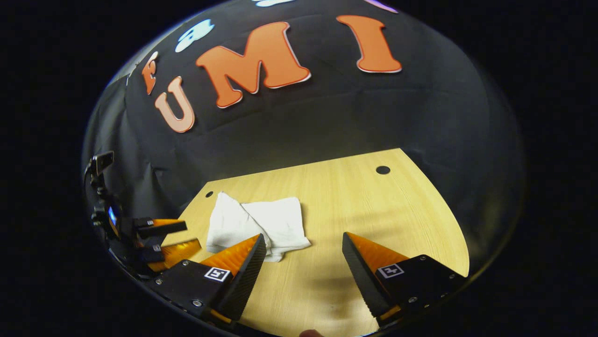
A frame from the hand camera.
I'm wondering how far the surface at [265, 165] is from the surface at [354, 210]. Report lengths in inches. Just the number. 19.7
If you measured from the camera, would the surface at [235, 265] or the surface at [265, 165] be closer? surface at [235, 265]
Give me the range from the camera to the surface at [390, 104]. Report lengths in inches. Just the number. 16.5
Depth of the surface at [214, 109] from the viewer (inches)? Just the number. 19.4
